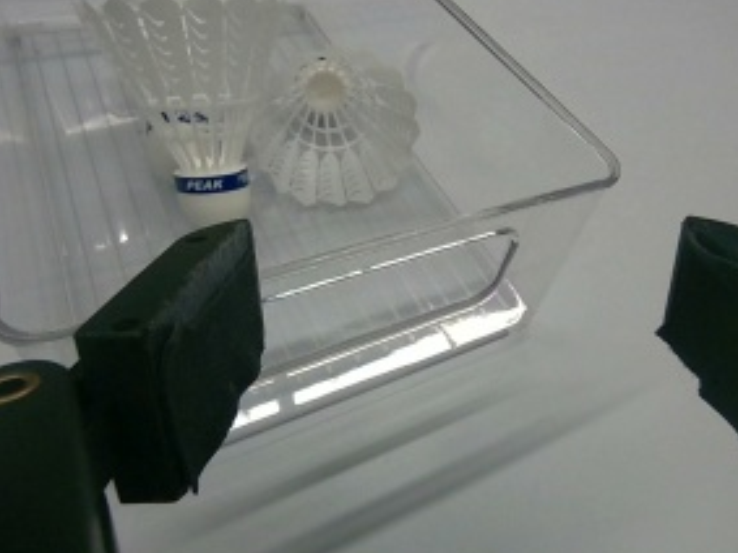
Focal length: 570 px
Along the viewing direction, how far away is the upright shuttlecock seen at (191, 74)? 7.2 inches
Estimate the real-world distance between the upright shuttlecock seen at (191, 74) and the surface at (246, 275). 4.4 inches
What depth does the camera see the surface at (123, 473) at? 3.1 inches
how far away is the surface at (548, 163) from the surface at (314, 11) 9.0 inches
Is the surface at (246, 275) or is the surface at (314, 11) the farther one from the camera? The surface at (314, 11)
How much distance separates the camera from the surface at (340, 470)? 6.8 inches
